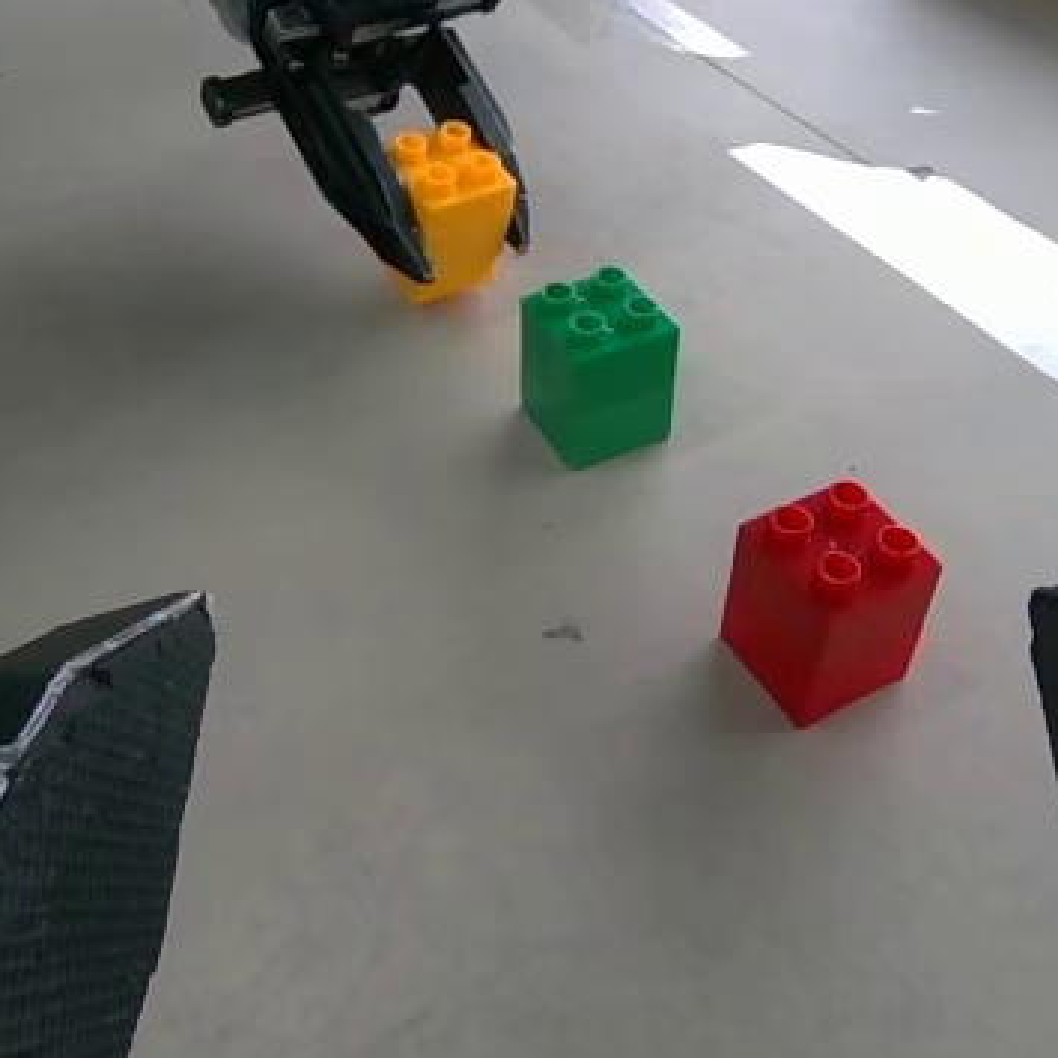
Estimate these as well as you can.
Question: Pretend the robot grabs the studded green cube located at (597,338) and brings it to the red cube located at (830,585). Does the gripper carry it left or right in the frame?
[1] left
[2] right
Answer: [2] right

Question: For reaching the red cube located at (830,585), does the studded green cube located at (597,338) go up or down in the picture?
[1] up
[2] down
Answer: [2] down

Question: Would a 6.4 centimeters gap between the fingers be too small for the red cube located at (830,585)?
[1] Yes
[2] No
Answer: [2] No

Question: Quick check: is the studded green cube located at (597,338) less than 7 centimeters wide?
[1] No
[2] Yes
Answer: [2] Yes

